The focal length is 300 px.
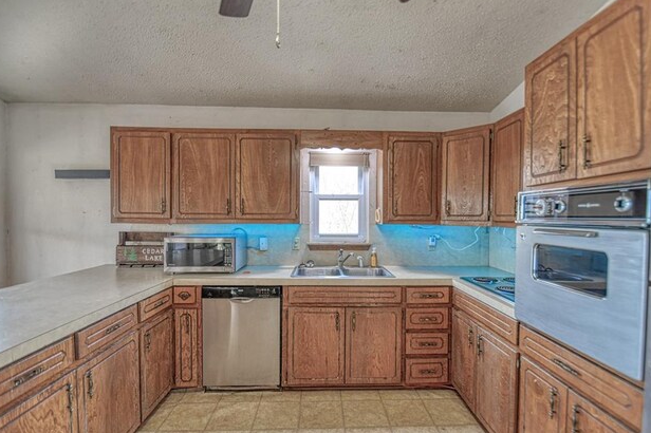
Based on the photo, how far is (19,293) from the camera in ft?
5.87

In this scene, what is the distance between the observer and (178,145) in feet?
8.50

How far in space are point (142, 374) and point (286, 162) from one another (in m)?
1.86

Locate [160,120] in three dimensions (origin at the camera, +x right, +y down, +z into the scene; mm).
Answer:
(-1619, -937, 2924)

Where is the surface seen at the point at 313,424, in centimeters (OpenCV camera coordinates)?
(-8, 142, 206)

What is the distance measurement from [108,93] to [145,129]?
58 cm

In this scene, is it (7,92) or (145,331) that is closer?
(145,331)

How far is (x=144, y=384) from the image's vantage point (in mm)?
1984

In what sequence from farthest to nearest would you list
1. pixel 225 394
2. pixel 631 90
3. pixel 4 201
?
1. pixel 4 201
2. pixel 225 394
3. pixel 631 90

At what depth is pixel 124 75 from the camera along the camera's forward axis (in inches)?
97.5

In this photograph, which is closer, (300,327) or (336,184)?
(300,327)

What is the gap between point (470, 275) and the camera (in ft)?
8.48

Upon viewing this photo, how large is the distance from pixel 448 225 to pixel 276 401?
6.70ft

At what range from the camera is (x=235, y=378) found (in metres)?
2.38

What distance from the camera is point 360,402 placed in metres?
2.29

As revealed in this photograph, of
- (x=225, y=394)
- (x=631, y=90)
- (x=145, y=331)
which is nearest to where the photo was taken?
(x=631, y=90)

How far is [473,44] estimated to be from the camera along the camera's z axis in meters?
2.16

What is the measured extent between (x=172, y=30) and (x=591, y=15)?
107 inches

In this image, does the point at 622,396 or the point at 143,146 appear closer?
the point at 622,396

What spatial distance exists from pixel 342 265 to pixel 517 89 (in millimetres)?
2198

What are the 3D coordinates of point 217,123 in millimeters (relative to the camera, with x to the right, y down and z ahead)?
(-1067, -922, 2945)

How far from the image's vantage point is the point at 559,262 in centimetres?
138

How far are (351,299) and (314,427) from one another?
894mm
